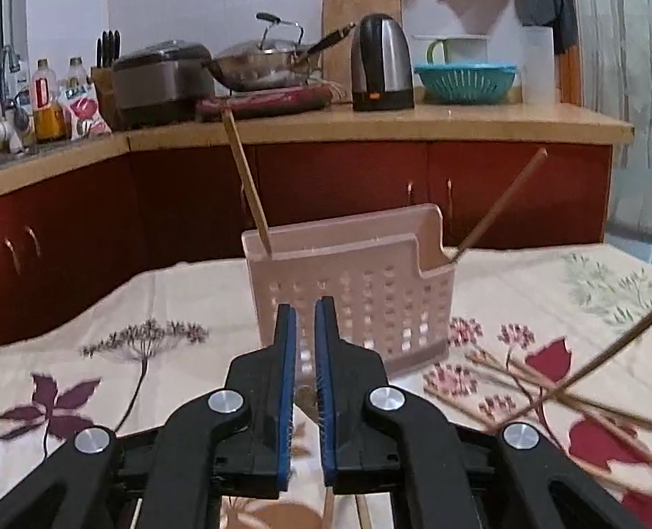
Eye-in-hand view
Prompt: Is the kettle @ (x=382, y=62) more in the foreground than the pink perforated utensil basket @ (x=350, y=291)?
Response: no

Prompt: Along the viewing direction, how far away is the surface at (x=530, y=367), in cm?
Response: 39.2 cm

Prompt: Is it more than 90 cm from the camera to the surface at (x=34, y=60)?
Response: yes

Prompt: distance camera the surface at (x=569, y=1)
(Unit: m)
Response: 0.897 m

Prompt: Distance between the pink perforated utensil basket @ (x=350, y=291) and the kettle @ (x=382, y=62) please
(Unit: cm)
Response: 70.2 cm

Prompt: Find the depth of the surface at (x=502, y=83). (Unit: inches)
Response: 37.3 in

